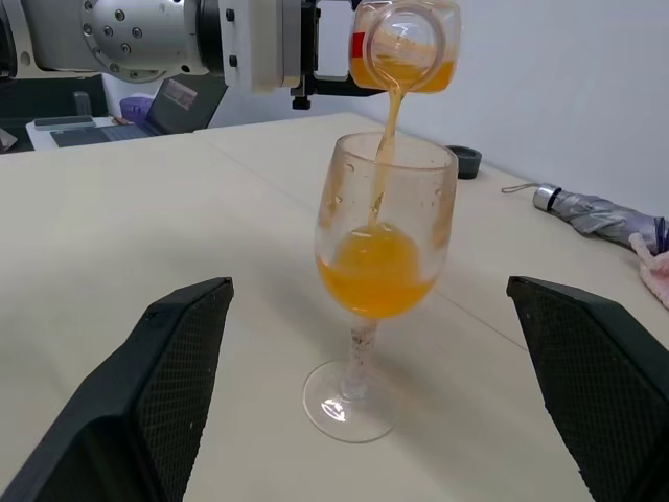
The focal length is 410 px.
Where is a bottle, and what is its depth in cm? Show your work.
Pixel: (405, 41)
Opposite edges: (350, 42), (458, 47)
Size in pixels = √((458 − 350)² + (47 − 42)²) = 108 px
Actual size ≈ 4.8 cm
Distance from the camera = focal length × actual size ÷ size in pixels = 410 × 4.8 ÷ 108 = 18.2 cm
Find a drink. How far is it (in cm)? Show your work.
Pixel: (372, 277)
Opposite edges: (332, 294), (418, 251)
Size in pixels = √((418 − 332)² + (294 − 251)²) = 96 px
Actual size ≈ 5.1 cm
Distance from the camera = focal length × actual size ÷ size in pixels = 410 × 5.1 ÷ 96 = 21.8 cm
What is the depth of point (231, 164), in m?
0.611
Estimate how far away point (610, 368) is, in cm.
6.7
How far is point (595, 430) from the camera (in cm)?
7.0
